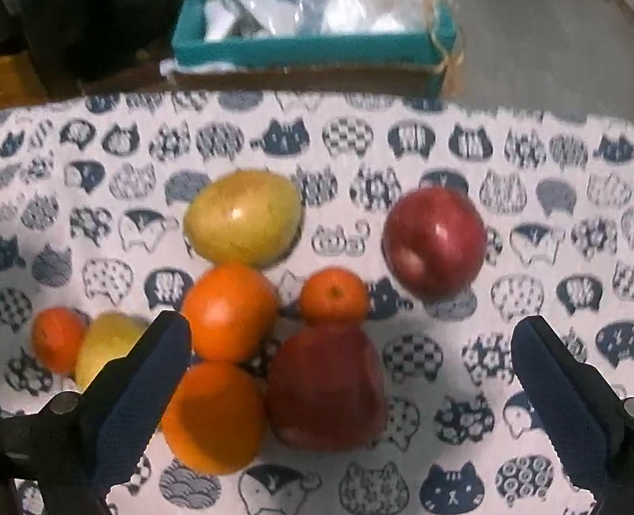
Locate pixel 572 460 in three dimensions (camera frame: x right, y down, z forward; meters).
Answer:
(0.055, 0.048, 0.073)

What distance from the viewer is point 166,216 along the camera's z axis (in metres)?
0.313

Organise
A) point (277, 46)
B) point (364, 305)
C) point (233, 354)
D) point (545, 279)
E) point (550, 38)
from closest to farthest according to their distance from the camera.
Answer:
point (233, 354) → point (364, 305) → point (545, 279) → point (277, 46) → point (550, 38)

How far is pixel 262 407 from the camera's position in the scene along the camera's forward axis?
216mm

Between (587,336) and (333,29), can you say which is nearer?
(587,336)

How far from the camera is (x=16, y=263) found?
280mm

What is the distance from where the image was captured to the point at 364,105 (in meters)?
0.335

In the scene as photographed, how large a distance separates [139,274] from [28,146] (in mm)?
205

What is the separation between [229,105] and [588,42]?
129.4cm

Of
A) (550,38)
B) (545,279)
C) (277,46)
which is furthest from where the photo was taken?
(550,38)

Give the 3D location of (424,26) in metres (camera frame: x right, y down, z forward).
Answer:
(0.126, -0.272, 0.428)

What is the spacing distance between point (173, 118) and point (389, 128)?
0.630 feet

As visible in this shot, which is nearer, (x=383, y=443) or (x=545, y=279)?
(x=383, y=443)

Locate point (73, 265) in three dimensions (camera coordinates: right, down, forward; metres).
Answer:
(-0.192, 0.012, 0.289)

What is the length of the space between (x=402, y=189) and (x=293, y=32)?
0.296 meters

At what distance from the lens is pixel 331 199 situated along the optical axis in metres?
0.320

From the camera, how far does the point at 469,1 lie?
109.1cm

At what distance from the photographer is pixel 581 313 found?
26.6cm

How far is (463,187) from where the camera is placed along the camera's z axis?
1.039 feet

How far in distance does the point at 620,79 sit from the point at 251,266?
4.199 feet

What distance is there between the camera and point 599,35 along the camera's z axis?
1.032 m

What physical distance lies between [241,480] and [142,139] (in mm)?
288

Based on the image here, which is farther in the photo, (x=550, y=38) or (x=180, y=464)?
(x=550, y=38)
